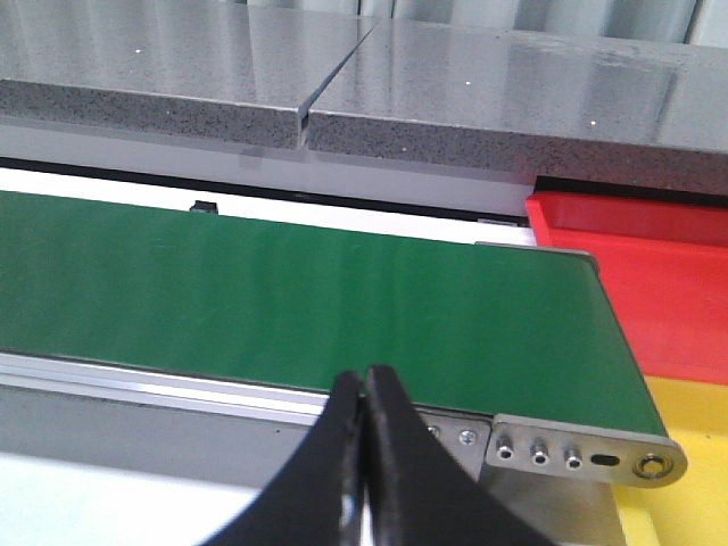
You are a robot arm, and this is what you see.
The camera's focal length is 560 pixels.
Which horizontal and vertical shift centers the end effector on the yellow plastic tray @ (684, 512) in inches? 6.2 inches right and 5.8 inches down.
Would the hand remain short of the yellow plastic tray following a 8 inches forward move along its axis? (Y/N) N.
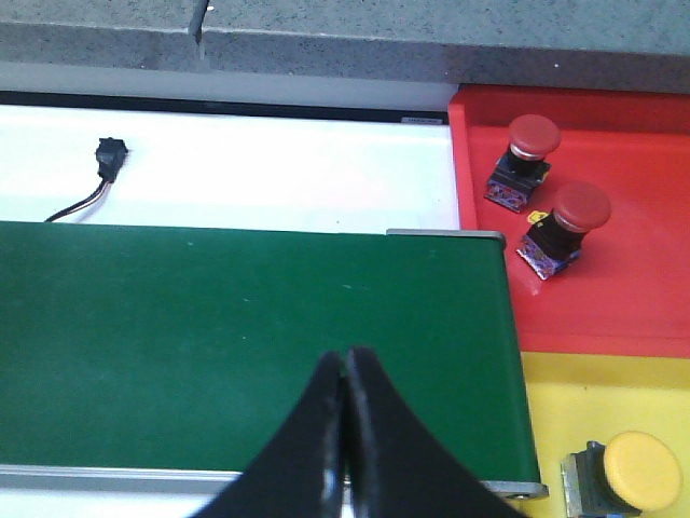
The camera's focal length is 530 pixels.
Which horizontal and vertical shift centers the end effector on the smooth yellow plastic button @ (640, 466) in inches? 5.7 inches right and 5.0 inches down.
Would the hand remain short of the red button @ (535, 135) following a 20 inches forward move along its axis? (Y/N) N.
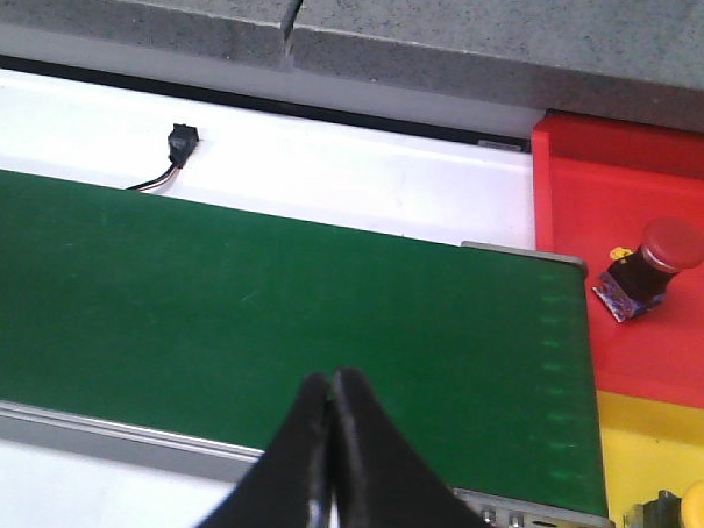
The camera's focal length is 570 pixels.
Which horizontal and vertical shift centers the end effector on the yellow button @ (692, 505) in inches? 6.6 inches right and 5.2 inches down.
Would the hand remain short of the yellow button @ (692, 505) following a 9 inches forward move along its axis? (Y/N) N.
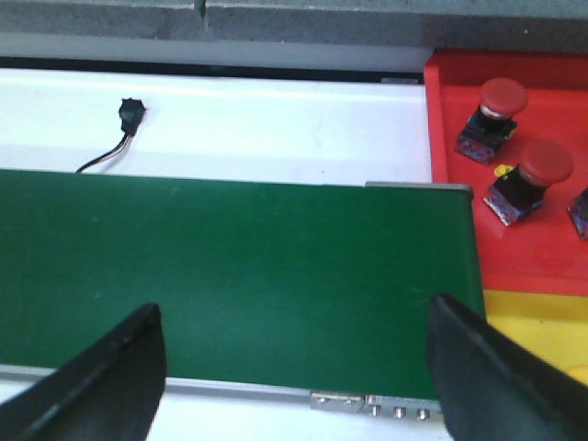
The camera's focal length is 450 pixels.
Which horizontal and vertical shift centers the end effector on the red button @ (503, 96) in inches? 6.5 inches right and 1.1 inches up.
Would the hand remain short of the red tray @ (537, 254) following a 4.4 inches forward move along its axis? (Y/N) Y.
